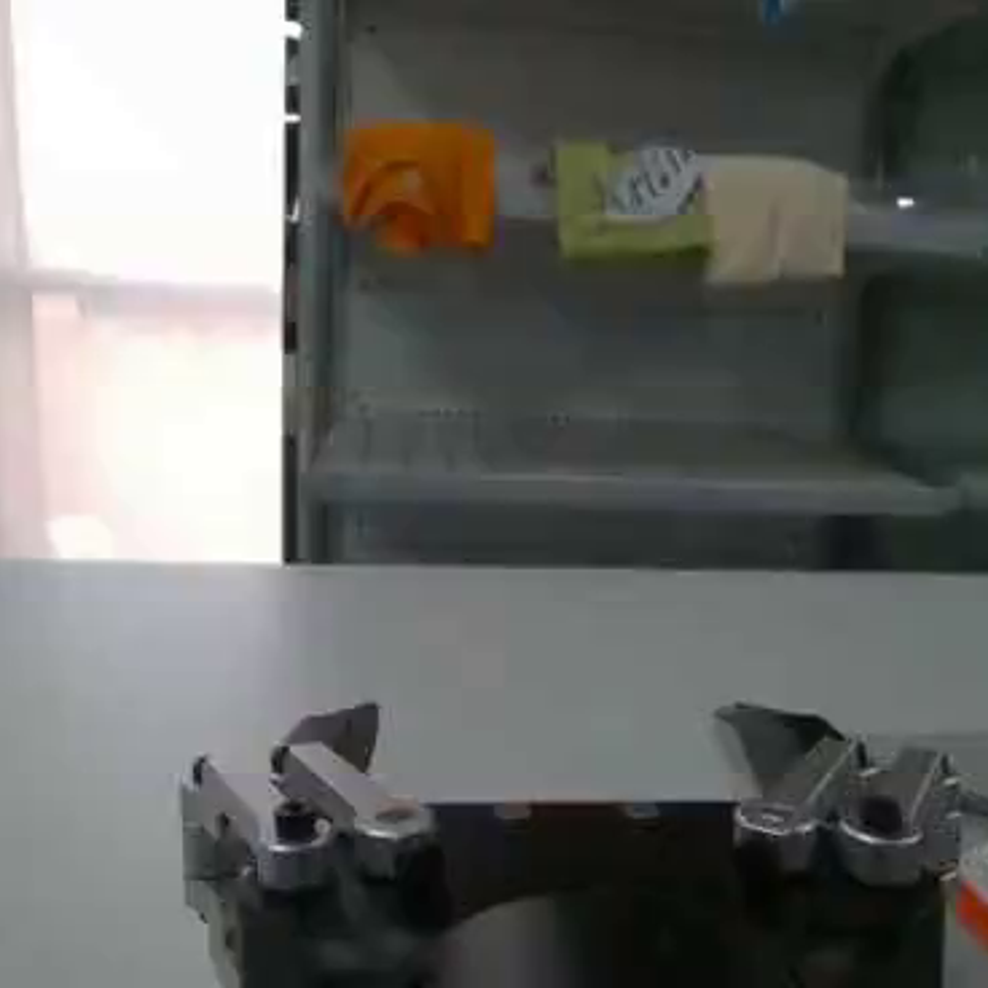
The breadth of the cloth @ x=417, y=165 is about 18cm.
